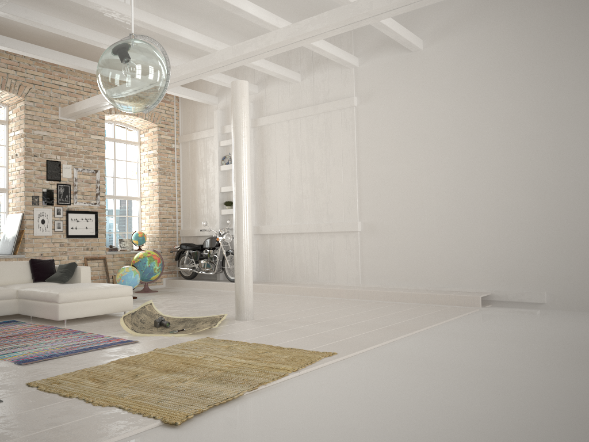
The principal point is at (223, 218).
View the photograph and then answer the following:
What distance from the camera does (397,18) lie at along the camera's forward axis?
8.73 metres

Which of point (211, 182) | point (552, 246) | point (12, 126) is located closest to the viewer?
point (552, 246)

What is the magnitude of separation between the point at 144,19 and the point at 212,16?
1776 mm

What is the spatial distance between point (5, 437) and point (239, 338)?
2942 mm

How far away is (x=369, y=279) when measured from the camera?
29.4ft

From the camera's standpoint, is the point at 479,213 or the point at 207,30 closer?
the point at 479,213

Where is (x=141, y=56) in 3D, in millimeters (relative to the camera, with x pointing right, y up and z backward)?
(-541, 1059, -3360)

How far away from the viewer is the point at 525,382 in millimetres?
3610

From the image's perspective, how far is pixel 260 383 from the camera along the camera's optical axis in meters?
3.63

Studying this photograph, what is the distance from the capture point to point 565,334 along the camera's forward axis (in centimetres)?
535

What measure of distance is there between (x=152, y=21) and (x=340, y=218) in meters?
4.70

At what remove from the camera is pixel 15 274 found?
7.79m

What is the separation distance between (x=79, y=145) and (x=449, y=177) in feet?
22.5

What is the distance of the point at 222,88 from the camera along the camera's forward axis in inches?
450

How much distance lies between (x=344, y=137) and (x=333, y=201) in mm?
1170

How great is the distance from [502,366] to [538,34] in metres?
5.47

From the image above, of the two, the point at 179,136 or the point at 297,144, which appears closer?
the point at 297,144

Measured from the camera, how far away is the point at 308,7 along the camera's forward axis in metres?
8.31

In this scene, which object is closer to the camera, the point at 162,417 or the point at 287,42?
the point at 162,417

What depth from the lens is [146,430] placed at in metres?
2.82

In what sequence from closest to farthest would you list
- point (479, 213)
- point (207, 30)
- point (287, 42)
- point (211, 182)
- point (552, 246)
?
point (287, 42) → point (552, 246) → point (479, 213) → point (207, 30) → point (211, 182)

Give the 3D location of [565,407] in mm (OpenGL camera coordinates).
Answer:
(2045, -1131, -3073)

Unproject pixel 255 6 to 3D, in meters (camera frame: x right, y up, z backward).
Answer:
(0.44, 2.92, -7.05)
